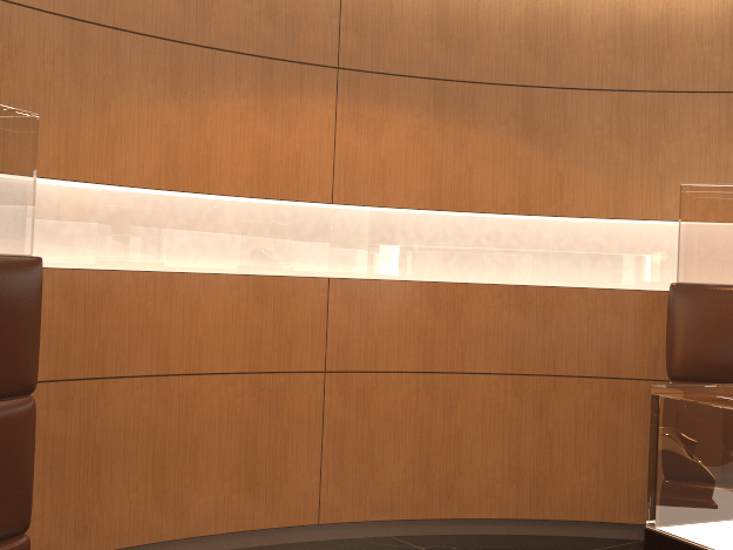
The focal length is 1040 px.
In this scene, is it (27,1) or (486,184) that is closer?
(27,1)

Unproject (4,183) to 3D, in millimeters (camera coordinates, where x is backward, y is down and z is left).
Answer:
(-3600, -310, 1220)

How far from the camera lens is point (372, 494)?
5818 millimetres

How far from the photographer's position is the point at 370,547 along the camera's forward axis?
5667 millimetres

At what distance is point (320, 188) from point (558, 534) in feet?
7.97

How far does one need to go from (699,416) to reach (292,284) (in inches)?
131

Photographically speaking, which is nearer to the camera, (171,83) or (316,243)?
(171,83)

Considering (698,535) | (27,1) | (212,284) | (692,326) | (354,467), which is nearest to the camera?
(698,535)

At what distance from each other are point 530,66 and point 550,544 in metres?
2.73

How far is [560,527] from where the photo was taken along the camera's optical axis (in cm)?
601

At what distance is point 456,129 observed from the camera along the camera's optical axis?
5900 mm

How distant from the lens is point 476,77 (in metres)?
5.92

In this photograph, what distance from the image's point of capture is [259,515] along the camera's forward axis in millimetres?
5572

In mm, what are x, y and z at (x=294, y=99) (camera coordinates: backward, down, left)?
(-5607, -945, 381)

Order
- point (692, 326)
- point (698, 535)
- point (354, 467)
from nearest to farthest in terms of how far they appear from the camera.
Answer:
1. point (698, 535)
2. point (692, 326)
3. point (354, 467)

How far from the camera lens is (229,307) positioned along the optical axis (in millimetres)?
5452

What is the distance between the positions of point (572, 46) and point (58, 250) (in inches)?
121

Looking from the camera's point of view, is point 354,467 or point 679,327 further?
point 354,467

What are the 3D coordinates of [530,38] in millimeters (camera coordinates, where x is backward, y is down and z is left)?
(-5943, -1370, -949)

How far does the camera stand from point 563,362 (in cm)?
595

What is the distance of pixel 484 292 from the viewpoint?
5933 mm

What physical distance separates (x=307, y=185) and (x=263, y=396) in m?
1.15

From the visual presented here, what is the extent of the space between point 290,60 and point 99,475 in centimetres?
233
